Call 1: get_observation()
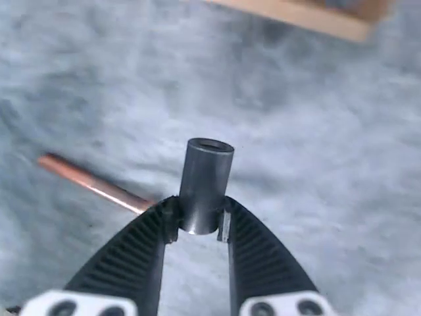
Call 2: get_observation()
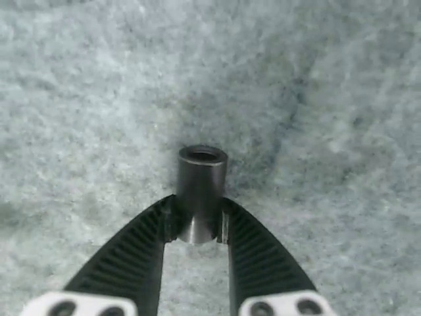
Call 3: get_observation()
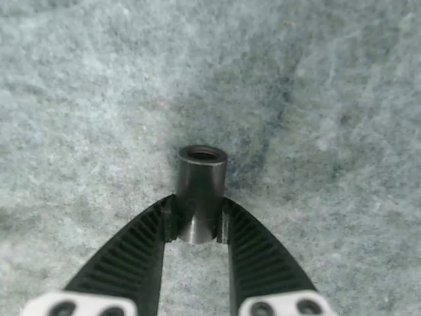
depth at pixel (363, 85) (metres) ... 0.11
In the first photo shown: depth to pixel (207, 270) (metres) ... 0.22
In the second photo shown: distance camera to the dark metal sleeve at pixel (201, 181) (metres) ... 0.11
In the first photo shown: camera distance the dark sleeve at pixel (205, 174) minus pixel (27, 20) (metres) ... -0.04
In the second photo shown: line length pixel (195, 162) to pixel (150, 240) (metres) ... 0.03
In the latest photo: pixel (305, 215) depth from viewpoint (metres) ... 0.13
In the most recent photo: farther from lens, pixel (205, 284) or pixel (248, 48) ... pixel (205, 284)
